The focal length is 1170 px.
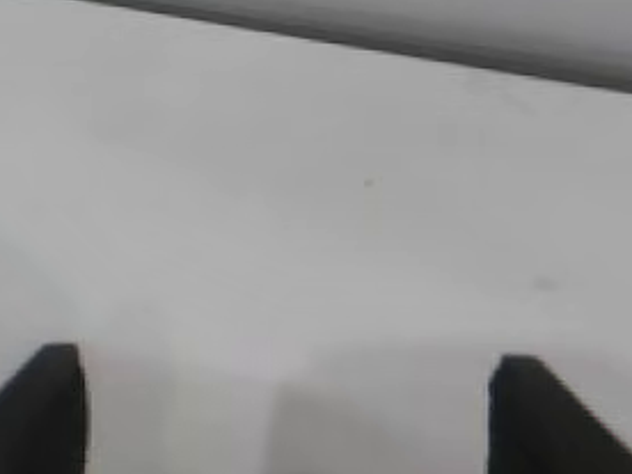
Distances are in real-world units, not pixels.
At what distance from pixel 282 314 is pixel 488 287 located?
4.9 cm

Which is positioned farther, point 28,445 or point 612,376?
point 612,376

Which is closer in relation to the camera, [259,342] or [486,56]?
[259,342]

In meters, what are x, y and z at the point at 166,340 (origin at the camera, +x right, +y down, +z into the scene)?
(-0.035, 0.024, 0.277)

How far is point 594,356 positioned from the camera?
0.878ft

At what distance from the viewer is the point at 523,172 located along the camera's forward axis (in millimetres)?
303

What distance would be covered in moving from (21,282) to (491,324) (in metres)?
0.114

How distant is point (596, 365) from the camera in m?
0.266

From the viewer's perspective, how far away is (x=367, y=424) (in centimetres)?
26.0

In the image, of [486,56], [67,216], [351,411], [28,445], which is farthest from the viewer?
[486,56]

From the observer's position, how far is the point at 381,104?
323 millimetres

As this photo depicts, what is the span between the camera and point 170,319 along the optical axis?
0.921 ft

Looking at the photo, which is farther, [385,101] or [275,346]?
[385,101]

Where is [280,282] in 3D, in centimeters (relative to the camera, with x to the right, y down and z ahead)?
(-0.9, 1.1, 28.5)

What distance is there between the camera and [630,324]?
0.272 meters

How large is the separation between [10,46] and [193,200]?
3.45 inches

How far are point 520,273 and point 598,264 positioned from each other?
1.9cm

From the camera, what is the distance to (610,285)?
0.917 ft

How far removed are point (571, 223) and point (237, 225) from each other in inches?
3.27

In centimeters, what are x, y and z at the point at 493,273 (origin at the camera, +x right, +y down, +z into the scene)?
(4.2, 0.9, 28.3)

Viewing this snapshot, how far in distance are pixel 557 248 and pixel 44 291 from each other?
0.125 metres

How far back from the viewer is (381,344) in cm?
27.3

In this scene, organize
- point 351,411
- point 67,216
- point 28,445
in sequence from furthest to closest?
point 67,216 > point 351,411 > point 28,445
